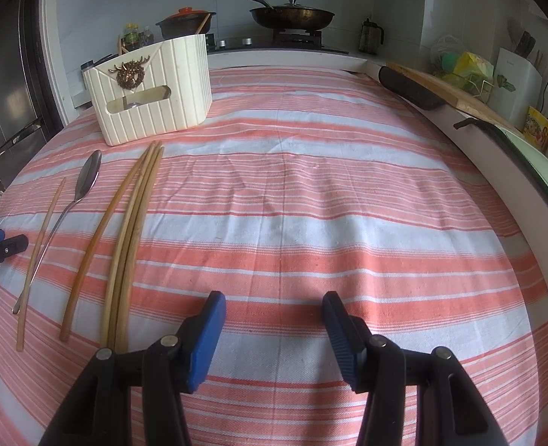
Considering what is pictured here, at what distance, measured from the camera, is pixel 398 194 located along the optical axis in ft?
0.586

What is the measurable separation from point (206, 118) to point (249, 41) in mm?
555

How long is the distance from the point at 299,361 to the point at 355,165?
17.3 cm

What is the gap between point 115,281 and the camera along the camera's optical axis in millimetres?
123

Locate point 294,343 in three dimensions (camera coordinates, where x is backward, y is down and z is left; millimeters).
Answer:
(-104, 60, -10)

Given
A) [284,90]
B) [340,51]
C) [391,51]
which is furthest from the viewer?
[391,51]

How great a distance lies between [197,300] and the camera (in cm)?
12.0

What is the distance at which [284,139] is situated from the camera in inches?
9.17

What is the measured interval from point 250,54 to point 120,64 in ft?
1.517

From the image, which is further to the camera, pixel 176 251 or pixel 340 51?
pixel 340 51

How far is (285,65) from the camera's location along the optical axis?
54.7 centimetres

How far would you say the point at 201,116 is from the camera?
27.0cm

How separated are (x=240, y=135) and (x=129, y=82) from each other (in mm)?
159

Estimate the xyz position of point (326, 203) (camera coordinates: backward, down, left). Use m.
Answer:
(-0.169, -0.014, -0.039)

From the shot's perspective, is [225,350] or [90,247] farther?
[90,247]

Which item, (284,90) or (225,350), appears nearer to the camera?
(225,350)

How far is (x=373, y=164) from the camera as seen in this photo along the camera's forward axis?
0.208m

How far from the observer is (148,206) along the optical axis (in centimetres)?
17.1

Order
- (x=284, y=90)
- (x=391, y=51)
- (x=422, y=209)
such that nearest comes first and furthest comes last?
(x=422, y=209) < (x=284, y=90) < (x=391, y=51)

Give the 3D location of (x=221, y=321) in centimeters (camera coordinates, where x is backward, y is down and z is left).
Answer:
(-10.4, 4.8, 2.6)

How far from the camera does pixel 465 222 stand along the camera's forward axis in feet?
0.521

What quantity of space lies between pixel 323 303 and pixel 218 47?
2.701 feet

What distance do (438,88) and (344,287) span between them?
1.247ft
